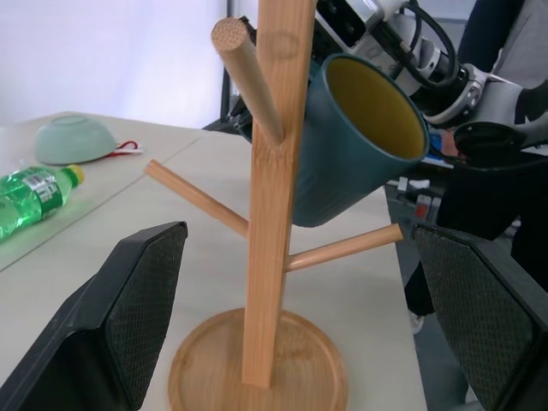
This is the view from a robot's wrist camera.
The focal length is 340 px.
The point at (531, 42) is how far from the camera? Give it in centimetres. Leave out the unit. 67.2
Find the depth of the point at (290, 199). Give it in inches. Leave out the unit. 6.3
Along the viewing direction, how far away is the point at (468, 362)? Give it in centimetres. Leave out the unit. 7.3
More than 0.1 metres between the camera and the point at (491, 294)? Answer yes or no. no
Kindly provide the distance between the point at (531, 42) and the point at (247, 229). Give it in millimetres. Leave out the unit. 801
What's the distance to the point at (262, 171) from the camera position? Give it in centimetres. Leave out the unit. 15.3
